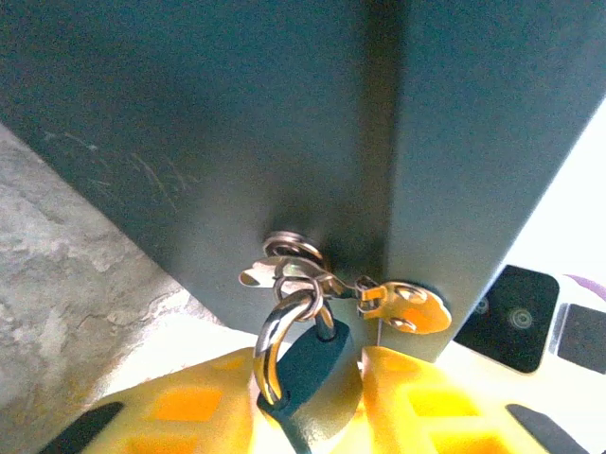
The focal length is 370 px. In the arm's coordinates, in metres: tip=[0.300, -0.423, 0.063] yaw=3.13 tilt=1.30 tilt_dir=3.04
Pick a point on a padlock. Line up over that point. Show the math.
Padlock: pixel (305, 363)
Where the gripper would land: (158, 330)
Error right in the picture: about -0.009 m (as if seen from straight overhead; perspective puts the point's pixel right of the landing spot)
Error up in the picture: about 0.012 m (as if seen from straight overhead; perspective puts the point's pixel below the landing spot)
Picture right, in the arm's axes = (cos(yaw), sin(yaw)) = (cos(3.13), sin(3.13)) = (-1.000, 0.012)
Picture up, in the arm's axes = (-sin(yaw), cos(yaw)) = (-0.012, -1.000)
Move = error right * picture right + error up * picture up = -0.009 * (-1.000, 0.012) + 0.012 * (-0.012, -1.000) = (0.009, -0.012) m
Target = tip + move = (0.300, -0.423) + (0.009, -0.012) = (0.309, -0.435) m
Distance to move = sqrt(0.009^2 + (-0.012)^2) = 0.015 m
Lined up before moving (within 0.02 m)? 0.015 < 0.02, so yes
